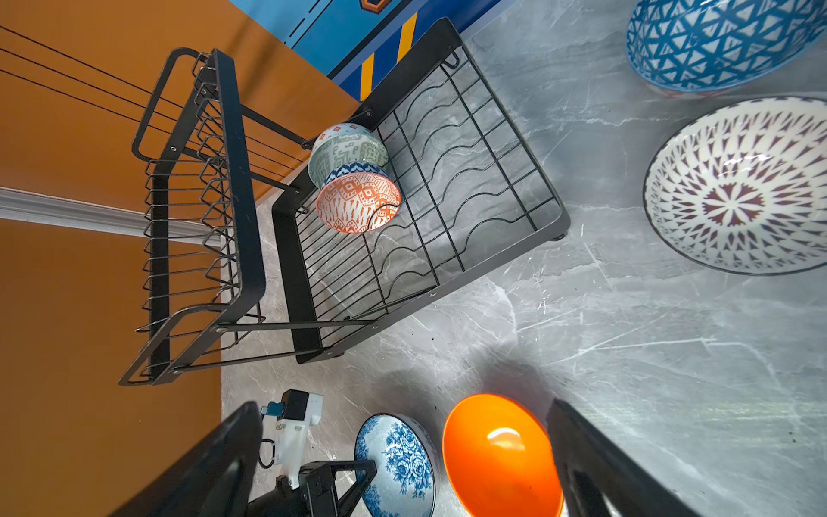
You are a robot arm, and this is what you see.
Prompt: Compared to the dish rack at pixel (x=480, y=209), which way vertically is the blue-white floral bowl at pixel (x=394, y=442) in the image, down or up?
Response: down

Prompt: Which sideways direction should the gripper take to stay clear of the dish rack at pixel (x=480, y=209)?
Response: left

